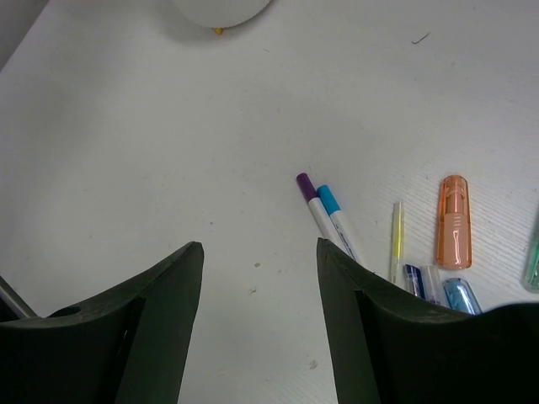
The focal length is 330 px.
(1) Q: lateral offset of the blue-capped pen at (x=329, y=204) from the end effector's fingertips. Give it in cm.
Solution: 6.4 cm to the right
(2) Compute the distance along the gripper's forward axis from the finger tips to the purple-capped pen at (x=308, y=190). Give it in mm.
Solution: 148 mm
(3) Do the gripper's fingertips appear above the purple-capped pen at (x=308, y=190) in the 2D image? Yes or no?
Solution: no
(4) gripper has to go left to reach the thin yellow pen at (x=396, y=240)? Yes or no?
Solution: no
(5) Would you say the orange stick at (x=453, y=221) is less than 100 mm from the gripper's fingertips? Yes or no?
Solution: no
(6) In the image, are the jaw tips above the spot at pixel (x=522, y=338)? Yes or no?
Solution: yes
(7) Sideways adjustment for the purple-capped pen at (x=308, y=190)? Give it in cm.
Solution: 4.4 cm to the right
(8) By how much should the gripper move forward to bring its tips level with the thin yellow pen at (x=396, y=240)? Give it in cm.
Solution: 9.1 cm
